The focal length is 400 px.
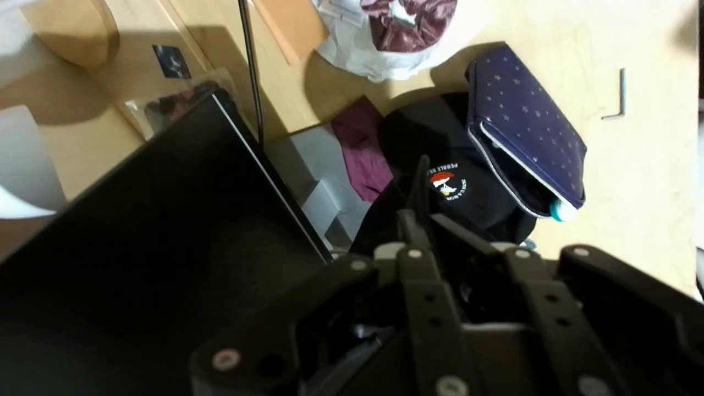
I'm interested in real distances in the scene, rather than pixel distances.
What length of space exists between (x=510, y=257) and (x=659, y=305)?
0.122 feet

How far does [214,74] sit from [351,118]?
0.697ft

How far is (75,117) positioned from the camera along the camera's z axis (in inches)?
24.65

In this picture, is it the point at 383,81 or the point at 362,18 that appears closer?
the point at 362,18

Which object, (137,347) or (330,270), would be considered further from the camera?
(137,347)

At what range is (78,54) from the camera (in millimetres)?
610

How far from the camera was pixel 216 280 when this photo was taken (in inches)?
15.73

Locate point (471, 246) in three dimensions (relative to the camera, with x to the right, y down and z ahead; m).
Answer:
(0.039, 0.016, 0.135)

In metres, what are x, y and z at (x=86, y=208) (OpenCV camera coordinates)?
(-0.205, 0.008, 0.309)

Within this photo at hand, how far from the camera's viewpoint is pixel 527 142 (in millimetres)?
403

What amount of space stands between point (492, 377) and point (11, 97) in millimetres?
739

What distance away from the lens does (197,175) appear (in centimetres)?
37.4

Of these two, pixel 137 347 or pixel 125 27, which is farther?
pixel 125 27

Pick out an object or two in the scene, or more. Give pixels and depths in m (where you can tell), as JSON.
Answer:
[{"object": "navy starred pouch", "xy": [522, 120], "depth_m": 0.410}, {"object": "round logo", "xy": [444, 183]}]

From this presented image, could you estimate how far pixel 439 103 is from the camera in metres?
0.501

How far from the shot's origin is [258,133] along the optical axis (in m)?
0.666

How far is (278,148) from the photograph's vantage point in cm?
66.6

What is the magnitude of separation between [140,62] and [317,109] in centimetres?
28.6
